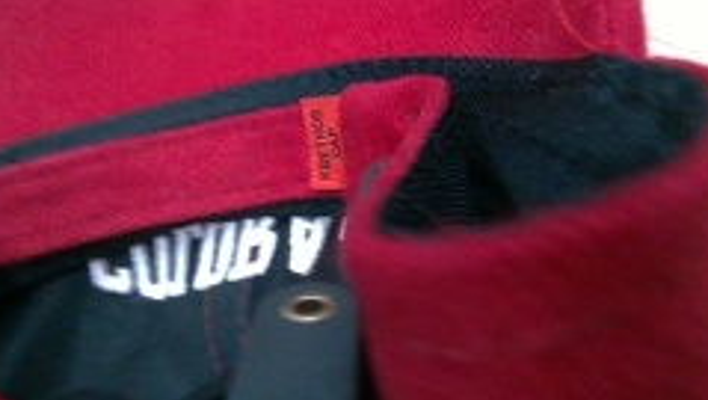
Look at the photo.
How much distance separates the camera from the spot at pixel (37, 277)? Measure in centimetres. About 14.7cm.
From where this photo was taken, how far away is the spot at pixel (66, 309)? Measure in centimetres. About 14.5cm.
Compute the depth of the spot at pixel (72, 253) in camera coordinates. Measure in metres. About 0.148m.
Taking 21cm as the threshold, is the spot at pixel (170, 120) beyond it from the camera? No.
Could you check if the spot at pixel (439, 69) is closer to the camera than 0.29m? Yes.
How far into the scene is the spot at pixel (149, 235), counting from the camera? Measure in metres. About 0.148m.
